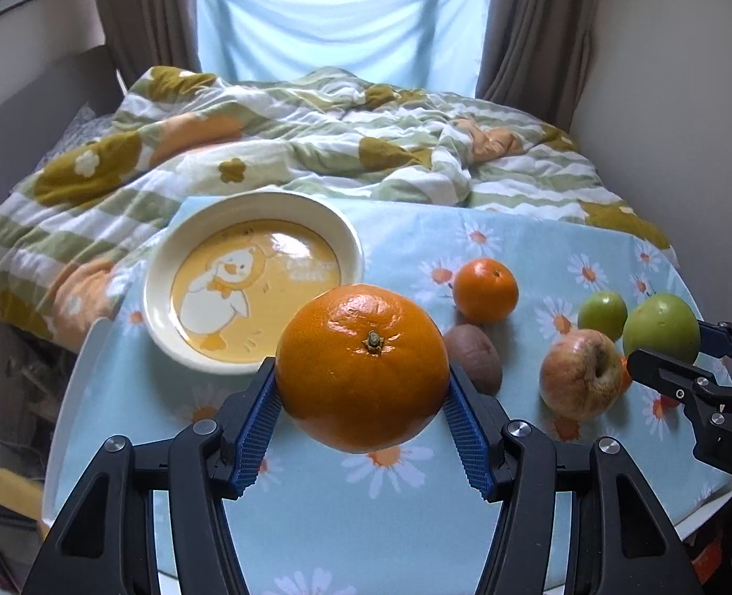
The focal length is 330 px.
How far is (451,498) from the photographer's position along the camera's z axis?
19.0 centimetres

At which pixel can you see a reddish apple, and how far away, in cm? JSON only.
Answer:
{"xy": [579, 372], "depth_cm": 18.7}

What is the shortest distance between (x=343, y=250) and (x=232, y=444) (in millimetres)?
235

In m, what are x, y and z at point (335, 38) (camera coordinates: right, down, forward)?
(-0.131, -1.132, 1.092)

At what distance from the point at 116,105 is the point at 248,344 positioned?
1.567 meters

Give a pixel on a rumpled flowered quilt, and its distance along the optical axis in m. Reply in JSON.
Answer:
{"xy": [314, 137], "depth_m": 0.734}

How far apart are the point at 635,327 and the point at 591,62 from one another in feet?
4.638

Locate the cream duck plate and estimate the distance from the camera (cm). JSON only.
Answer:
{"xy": [253, 281], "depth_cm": 28.2}

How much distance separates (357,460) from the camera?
20.6 cm

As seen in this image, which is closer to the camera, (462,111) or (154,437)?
(154,437)

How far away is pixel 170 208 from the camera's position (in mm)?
599

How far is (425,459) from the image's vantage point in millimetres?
207

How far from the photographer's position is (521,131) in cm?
85.6

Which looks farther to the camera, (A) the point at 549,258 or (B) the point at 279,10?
(B) the point at 279,10

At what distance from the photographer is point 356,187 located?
0.678m

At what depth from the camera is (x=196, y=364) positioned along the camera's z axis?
200 mm

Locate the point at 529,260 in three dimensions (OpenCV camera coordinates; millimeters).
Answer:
(180, -39, 326)

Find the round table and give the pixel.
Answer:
(76, 380)

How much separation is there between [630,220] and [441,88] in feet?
3.759

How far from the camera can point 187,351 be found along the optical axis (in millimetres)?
220

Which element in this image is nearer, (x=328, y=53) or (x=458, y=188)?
(x=458, y=188)
